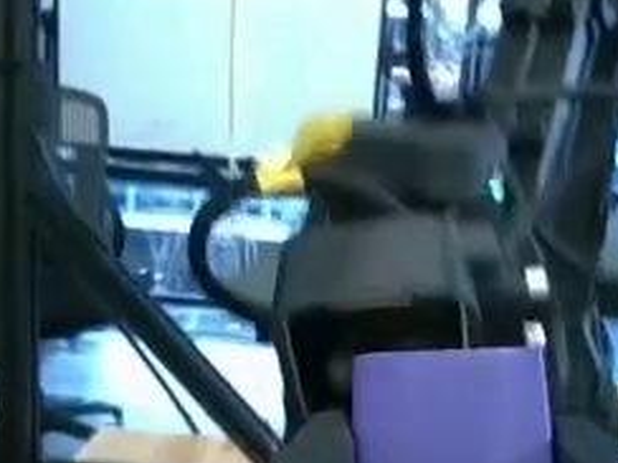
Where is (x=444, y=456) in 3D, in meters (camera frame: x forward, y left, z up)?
(0.092, -0.016, -0.026)

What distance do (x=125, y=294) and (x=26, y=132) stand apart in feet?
0.364

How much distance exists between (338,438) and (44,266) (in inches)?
18.46

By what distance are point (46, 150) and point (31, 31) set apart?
0.069 m

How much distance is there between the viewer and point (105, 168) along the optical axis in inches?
121.88

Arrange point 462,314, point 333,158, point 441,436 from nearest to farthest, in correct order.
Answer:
point 441,436 < point 462,314 < point 333,158

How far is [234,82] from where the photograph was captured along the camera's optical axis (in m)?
2.984

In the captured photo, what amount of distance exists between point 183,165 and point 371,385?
2996mm

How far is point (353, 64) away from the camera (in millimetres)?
2922

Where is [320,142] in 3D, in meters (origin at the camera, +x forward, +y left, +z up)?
(0.263, -0.005, 0.027)

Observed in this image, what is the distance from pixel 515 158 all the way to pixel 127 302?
0.272 metres

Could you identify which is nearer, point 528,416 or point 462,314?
point 528,416

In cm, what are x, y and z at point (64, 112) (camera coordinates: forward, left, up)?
(300.5, 82.3, 39.7)

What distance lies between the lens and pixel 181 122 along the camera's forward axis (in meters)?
3.036

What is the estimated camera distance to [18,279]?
52.7 cm

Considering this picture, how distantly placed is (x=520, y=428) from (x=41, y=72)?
0.485 metres

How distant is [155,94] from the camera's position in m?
3.034

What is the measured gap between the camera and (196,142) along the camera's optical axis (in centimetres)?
304.0

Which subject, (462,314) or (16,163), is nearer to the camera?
(462,314)

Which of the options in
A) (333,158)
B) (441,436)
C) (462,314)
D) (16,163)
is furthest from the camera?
(16,163)

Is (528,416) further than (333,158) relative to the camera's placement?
No

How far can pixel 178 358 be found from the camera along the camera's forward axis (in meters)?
0.526

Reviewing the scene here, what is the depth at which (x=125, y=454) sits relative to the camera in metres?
0.654
